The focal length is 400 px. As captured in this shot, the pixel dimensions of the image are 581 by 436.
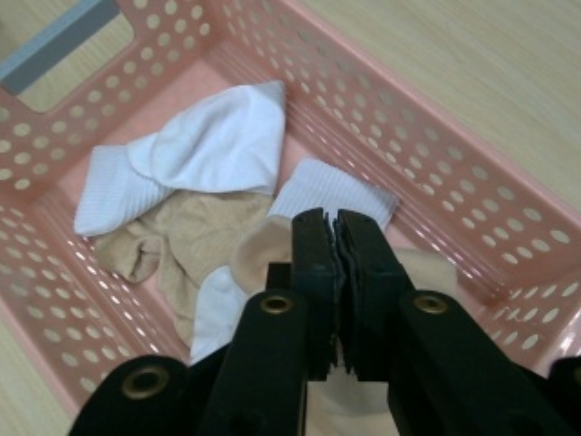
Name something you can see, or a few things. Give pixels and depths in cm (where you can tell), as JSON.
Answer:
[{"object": "pink basket", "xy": [547, 273], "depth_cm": 19.6}, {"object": "beige sock", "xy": [264, 260]}]

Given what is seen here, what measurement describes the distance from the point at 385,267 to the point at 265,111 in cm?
20.7

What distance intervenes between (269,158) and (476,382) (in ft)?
0.703

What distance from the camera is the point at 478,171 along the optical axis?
7.40 inches

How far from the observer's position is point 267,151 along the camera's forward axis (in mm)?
256

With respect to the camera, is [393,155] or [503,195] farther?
[393,155]

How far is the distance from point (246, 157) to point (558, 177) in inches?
8.03

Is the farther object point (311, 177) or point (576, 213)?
point (311, 177)

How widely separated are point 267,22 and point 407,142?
0.366 feet

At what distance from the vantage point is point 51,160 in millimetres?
265

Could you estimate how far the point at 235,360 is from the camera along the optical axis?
0.191ft

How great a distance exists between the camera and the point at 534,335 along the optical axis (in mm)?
167

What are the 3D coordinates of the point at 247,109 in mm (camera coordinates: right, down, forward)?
(-29, -73, 268)

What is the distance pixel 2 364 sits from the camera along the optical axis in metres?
0.252

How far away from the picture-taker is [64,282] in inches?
9.11

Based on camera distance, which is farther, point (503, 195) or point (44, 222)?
point (44, 222)

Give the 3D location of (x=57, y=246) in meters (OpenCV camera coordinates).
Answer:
(-0.155, 0.019, 0.263)

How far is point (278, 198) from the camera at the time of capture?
24.3cm
